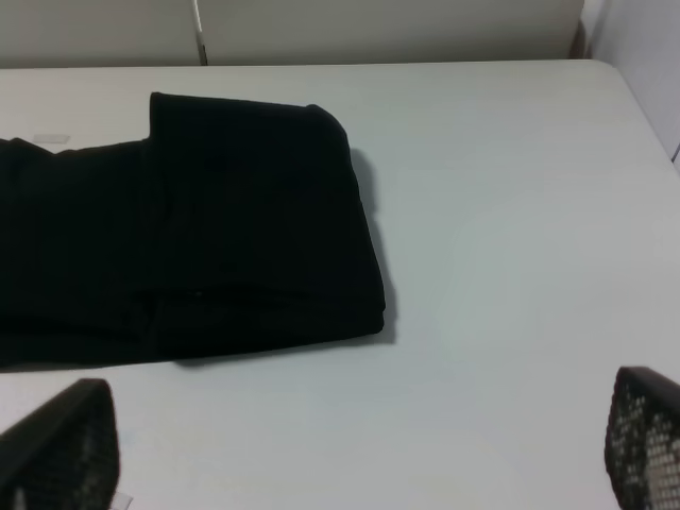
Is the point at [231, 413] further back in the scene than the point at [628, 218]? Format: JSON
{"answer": false}
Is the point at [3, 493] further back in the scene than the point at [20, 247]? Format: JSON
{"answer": false}
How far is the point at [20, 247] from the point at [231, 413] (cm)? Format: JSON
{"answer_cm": 20.0}
